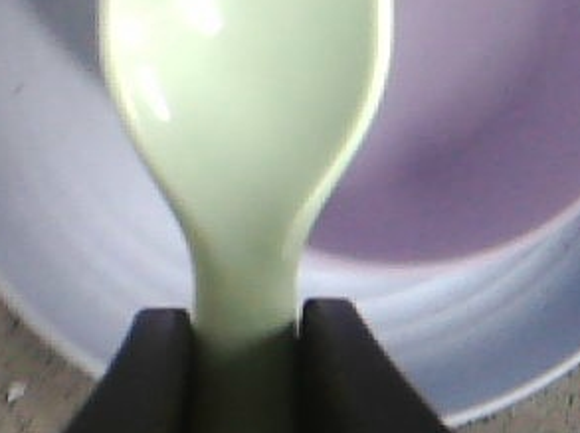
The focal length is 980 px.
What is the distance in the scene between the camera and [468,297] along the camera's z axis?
0.27 metres

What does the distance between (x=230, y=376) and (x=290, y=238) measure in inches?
0.73

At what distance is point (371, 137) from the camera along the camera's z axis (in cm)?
26.8

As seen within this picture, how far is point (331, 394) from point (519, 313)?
7.12 inches

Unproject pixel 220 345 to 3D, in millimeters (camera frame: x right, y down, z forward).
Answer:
(-8, 14, 112)

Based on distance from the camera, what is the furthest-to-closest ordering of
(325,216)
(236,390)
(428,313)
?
(428,313) → (325,216) → (236,390)

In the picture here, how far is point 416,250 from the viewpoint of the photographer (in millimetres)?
231

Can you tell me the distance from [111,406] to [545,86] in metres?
0.19

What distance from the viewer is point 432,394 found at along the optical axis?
257mm

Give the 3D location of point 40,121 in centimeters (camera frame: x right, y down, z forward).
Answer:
(-6.7, -2.5, 25.9)

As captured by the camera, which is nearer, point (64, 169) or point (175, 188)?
point (175, 188)

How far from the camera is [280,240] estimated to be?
11.8cm

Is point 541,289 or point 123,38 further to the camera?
point 541,289

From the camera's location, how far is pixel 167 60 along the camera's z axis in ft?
0.42

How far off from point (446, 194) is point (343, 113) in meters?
0.13

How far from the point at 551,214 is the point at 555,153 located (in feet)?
0.08

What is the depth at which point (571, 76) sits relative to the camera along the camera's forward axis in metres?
0.25

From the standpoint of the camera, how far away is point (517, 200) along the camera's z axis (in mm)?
236

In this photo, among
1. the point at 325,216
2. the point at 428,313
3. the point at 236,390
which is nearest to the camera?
the point at 236,390

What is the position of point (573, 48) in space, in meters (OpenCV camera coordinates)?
(0.074, -0.044, 0.257)

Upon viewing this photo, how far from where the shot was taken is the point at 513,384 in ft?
0.84

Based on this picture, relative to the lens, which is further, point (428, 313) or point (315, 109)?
point (428, 313)

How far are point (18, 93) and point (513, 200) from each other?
0.428ft
